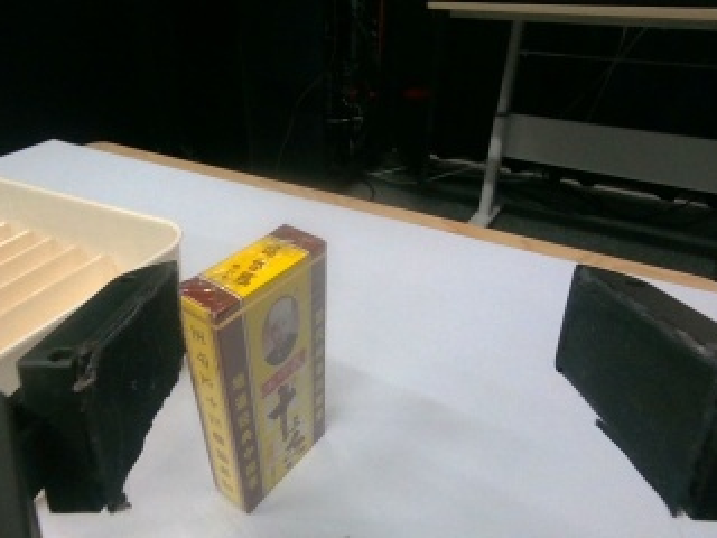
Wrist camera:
Range to the upright box at <261, 377>?
A: 4 cm B: 2 cm C: 9 cm D: 19 cm
=> D
What's nearer the camera in this picture, the surface at <269, 346> or the surface at <597, 70>?
A: the surface at <269, 346> B: the surface at <597, 70>
=> A
depth check: the surface at <252, 355> vs the surface at <290, 57>, which is farther
A: the surface at <290, 57> B: the surface at <252, 355>
=> A
Out of the surface at <489, 173> and the surface at <142, 476>, which is closer in?
A: the surface at <489, 173> B: the surface at <142, 476>
=> B
I want to know how far the surface at <563, 146> is from the camera.
A: 168 cm B: 257 cm C: 599 cm D: 392 cm
=> A
Can you estimate how far the surface at <489, 173> is from the upright box at <261, 377>?
A: 356 cm B: 167 cm C: 757 cm
=> B
how far apart the surface at <269, 346> and the surface at <597, 70>
A: 59 cm B: 100 cm C: 171 cm
=> C
